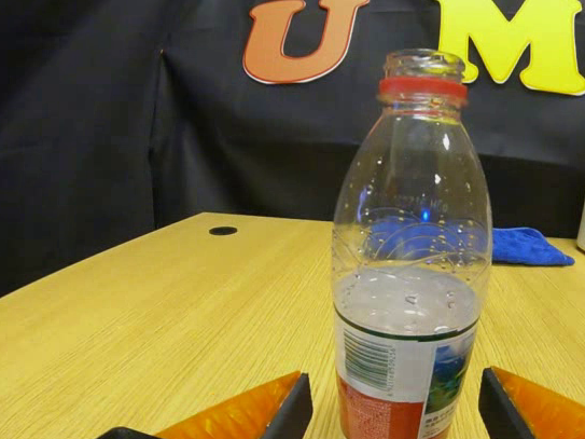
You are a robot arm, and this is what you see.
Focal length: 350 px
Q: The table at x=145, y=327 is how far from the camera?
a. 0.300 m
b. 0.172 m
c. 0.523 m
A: a
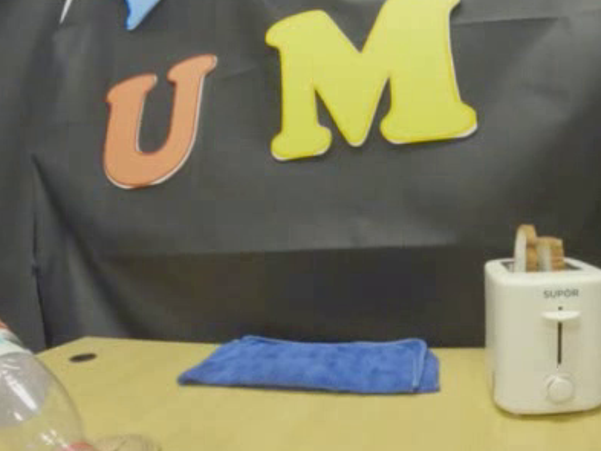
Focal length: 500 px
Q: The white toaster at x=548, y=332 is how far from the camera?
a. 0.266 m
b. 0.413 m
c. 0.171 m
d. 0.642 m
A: b
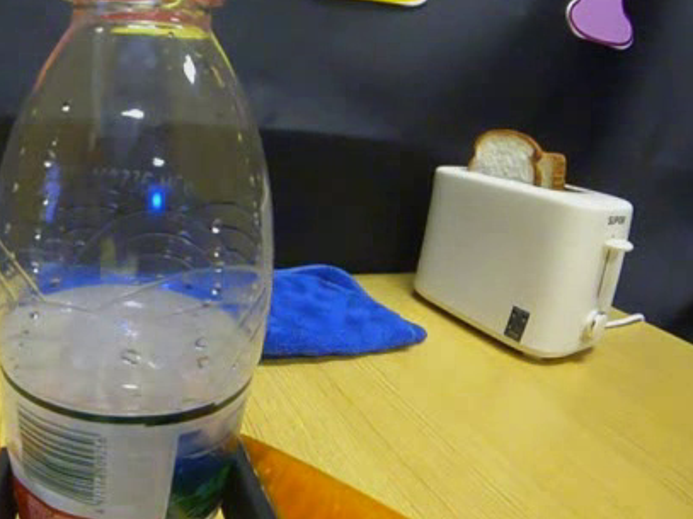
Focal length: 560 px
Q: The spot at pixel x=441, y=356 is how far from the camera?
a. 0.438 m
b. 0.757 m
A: a
